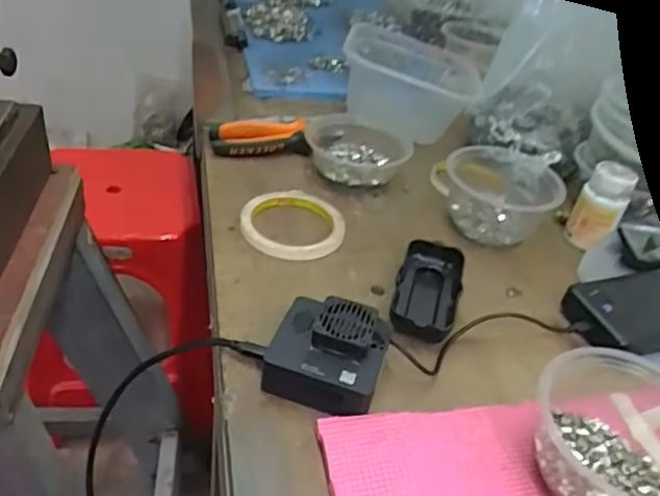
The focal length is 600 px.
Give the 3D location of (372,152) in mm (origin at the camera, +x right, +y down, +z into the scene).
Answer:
(47, -107, 667)

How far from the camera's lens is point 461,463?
14.98 inches

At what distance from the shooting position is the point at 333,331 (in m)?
0.412

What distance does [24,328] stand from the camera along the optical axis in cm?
49.7

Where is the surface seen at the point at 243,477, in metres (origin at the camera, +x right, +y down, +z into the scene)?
(-0.053, 0.140, 0.363)

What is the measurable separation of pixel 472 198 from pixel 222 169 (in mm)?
261

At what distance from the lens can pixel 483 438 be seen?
400mm

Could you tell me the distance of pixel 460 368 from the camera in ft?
1.491

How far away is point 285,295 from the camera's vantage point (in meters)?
0.493

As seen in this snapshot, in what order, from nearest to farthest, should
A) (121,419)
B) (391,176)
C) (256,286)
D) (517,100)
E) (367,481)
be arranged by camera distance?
(367,481), (256,286), (391,176), (517,100), (121,419)

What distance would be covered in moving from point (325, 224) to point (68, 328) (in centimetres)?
40.4

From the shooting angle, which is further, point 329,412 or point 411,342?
point 411,342

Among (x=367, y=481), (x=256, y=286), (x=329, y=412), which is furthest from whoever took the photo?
(x=256, y=286)

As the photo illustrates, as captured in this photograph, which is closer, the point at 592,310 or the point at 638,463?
the point at 638,463

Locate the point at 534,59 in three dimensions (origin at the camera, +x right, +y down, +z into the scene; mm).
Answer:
(233, -214, 679)

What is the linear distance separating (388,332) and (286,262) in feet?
0.439

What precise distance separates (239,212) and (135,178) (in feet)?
1.639

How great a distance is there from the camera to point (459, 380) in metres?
0.443

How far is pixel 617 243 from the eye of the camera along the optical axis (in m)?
0.600

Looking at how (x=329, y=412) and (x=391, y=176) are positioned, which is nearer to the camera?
(x=329, y=412)

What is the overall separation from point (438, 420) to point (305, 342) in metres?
0.105

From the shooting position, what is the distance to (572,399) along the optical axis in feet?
1.393

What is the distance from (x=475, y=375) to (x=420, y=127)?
0.390 meters
